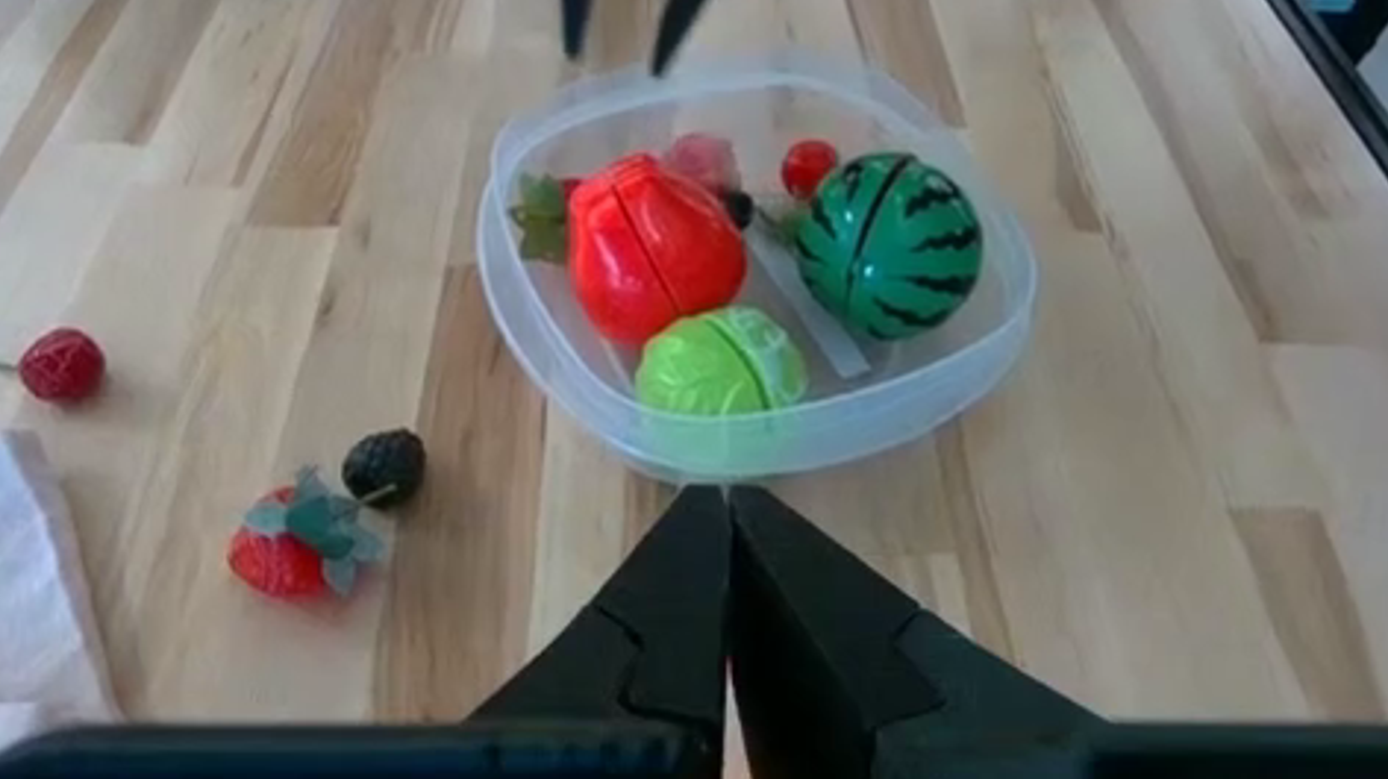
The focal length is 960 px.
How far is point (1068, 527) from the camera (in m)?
0.307
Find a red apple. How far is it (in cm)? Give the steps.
Position in the image: (654, 251)
Edge pixels: (610, 166), (683, 317)
Span in the image = sqrt((683 - 610)^2 + (317 - 166)^2) = 168 px
Real span ≈ 5.7 cm
Depth = focal length * real span / span in the image = 960 * 5.7 / 168 = 32.6 cm
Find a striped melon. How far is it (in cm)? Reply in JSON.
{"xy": [895, 242], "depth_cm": 29.6}
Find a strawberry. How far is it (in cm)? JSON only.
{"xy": [304, 542], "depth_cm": 27.2}
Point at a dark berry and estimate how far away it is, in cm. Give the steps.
Position in the image: (383, 462)
Edge pixels: (342, 467), (424, 467)
Span in the image = 424 - 342 = 82 px
Real span ≈ 2.5 cm
Depth = focal length * real span / span in the image = 960 * 2.5 / 82 = 29.3 cm
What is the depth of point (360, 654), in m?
0.274
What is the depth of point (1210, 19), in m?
0.496
